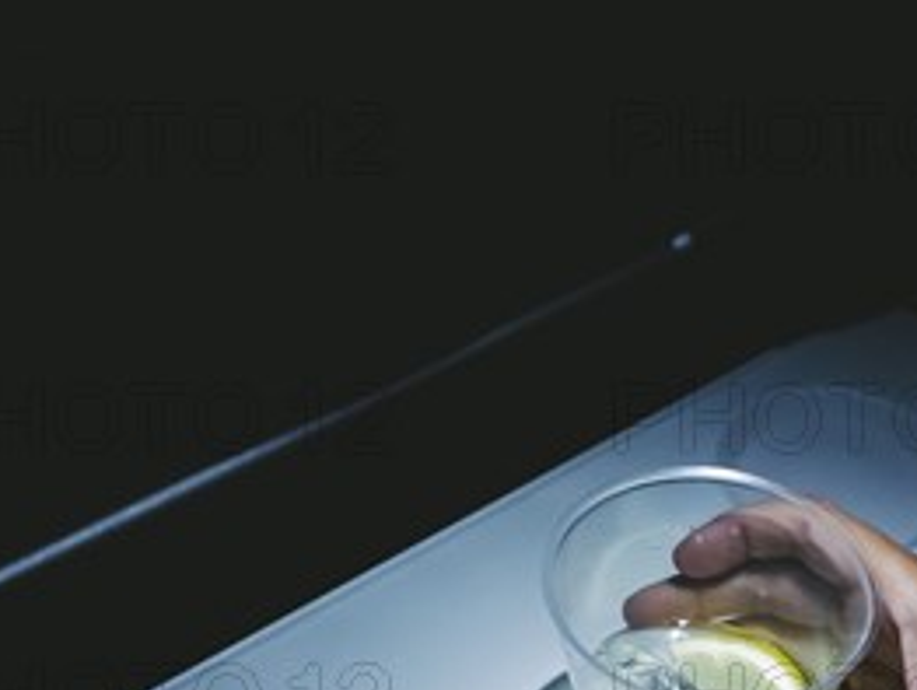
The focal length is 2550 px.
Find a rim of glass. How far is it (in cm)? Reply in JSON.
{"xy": [712, 478], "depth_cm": 61.9}
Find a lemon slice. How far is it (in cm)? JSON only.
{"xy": [736, 663], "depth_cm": 59.3}
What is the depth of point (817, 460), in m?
0.689
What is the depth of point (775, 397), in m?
0.712
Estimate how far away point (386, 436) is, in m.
0.727
